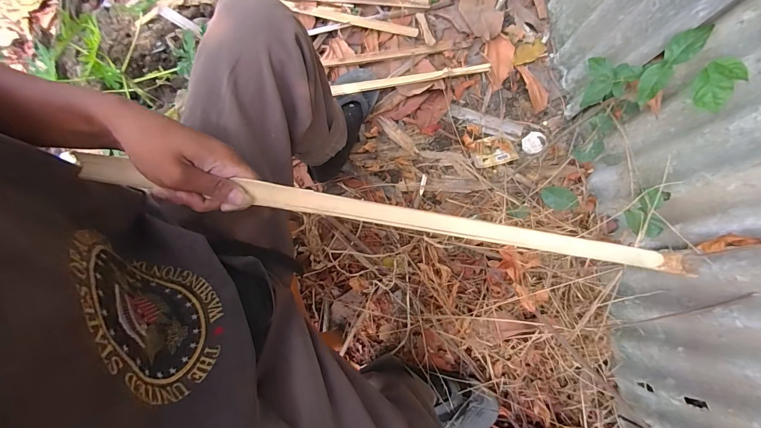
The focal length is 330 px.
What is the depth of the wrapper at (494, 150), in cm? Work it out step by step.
Opposite edges: (471, 158), (513, 146)
Actual span ≈ 11.0 cm
Apparent span = √((513 - 471)² + (158 - 146)²) = 44 px
Depth = focal length · actual span / apparent span = 330 · 11.0 / 44 = 82.5 cm
